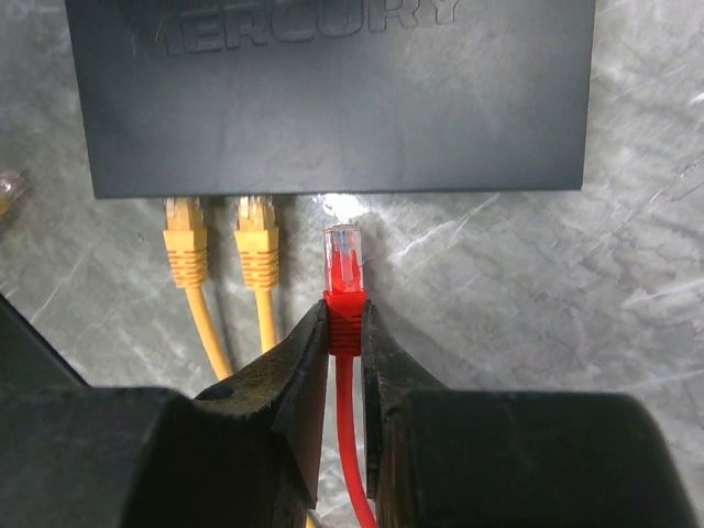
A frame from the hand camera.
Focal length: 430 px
From this vantage point, how far off is the plug at (344, 259) (centimetres)? 13.9 centimeters
Give me the depth of the black switch box at (330, 99). (in centimetres) 12.5 centimeters
what depth is pixel (164, 152) at
(in centimetres) 14.2 centimeters
Answer this for the image: pixel (230, 268) closer to the camera than pixel (136, 188)? Yes or no? No
